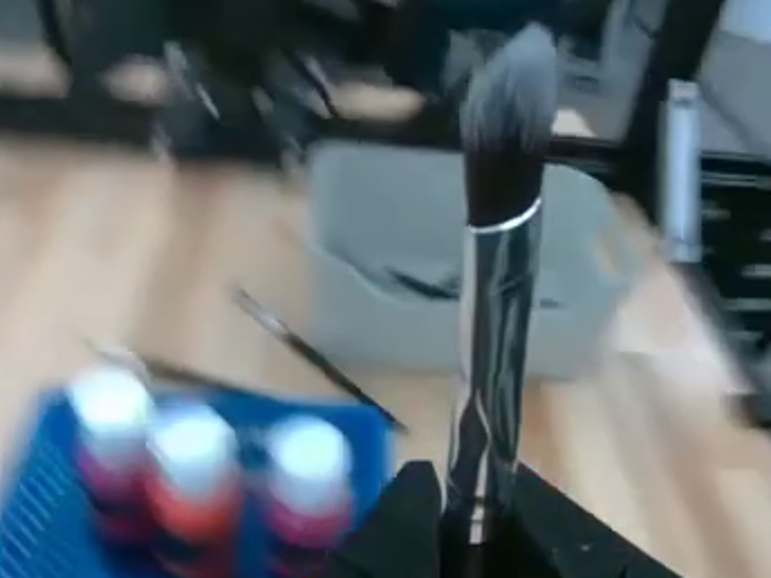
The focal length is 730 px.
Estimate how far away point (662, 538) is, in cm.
37.9
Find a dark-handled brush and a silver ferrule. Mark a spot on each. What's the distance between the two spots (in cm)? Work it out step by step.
Dark-handled brush: at (509, 110), depth: about 8.3 cm
Silver ferrule: at (503, 245), depth: about 8.3 cm
Gap across the image: about 1.5 cm
Depth gap = 8.3 - 8.3 = 0.0 cm
Distance = sqrt(gap across the image^2 + depth gap^2) = sqrt(1.5^2 + 0.0^2) = 1.5 cm
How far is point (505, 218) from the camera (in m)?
0.08
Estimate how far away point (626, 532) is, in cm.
37.8
